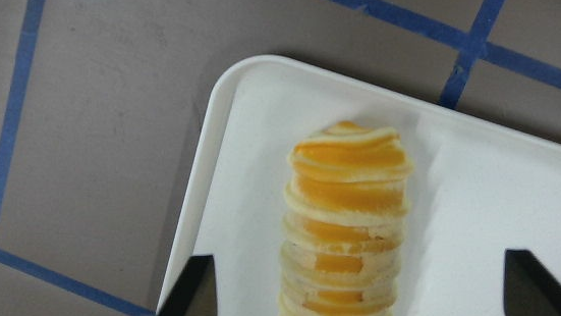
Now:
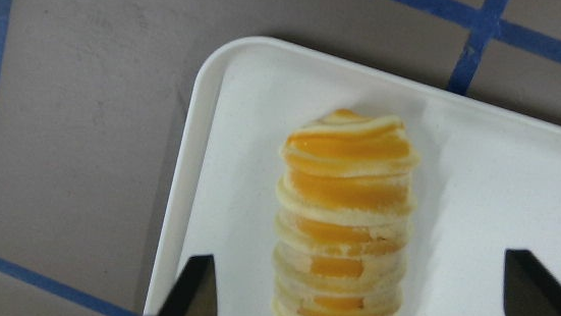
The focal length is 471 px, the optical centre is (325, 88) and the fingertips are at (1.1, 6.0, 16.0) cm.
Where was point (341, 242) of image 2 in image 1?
[343, 240]
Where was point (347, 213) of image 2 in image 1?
[349, 215]
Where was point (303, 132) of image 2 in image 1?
[310, 141]
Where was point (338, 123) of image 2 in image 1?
[341, 134]
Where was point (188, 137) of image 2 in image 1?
[203, 145]
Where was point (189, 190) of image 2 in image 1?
[202, 193]
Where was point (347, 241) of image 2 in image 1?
[348, 240]
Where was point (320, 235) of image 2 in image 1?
[324, 235]
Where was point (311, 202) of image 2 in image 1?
[316, 205]
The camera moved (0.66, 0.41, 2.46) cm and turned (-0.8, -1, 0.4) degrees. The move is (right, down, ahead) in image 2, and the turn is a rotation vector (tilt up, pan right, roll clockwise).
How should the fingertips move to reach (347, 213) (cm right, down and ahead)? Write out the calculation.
Match in image 1: (349, 215)
Lens distortion: small
Corrected for the turn = (349, 215) rotated by (0.8, 1, -0.4) degrees = (358, 208)
Shift in x = 358 − 347 = 11 px
Pixels from centre = 358 − 325 = 33 px
Depth = (focal length × move right − pixels from centre × move ahead) / shift = (471 × 0.66 − 33 × 2.46) / 11 = (310.86 − 81.18) / 11 = 229.68 / 11 = 20.9 cm
Right of the camera = (x − centre x) × depth / focal length = (347 − 325) × 20.9 / 471 = 1.0 cm
Down from the camera = (y − centre y) × depth / focal length = (213 − 88) × 20.9 / 471 = 5.5 cm
From the fingertips = (right, down, depth) − fingertips = (1.0, 5.5, 20.9) − (1.1, 6.0, 16.0) = (-0.1, -0.5, 4.9) cm
Is that point where the fingertips would close? no
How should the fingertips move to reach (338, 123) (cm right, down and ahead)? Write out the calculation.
Match in image 1: (341, 134)
Lens distortion: small
Corrected for the turn = (341, 134) rotated by (0.8, 1, -0.4) degrees = (350, 127)
Shift in x = 350 − 338 = 12 px
Pixels from centre = 350 − 325 = 25 px
Depth = (focal length × move right − pixels from centre × move ahead) / shift = (471 × 0.66 − 25 × 2.46) / 12 = (310.86 − 61.5) / 12 = 249.36 / 12 = 20.8 cm
Right of the camera = (x − centre x) × depth / focal length = (338 − 325) × 20.8 / 471 = 0.6 cm
Down from the camera = (y − centre y) × depth / focal length = (123 − 88) × 20.8 / 471 = 1.5 cm
From the fingertips = (right, down, depth) − fingertips = (0.6, 1.5, 20.8) − (1.1, 6.0, 16.0) = (-0.5, -4.5, 4.8) cm
Is that point where the fingertips would close? no
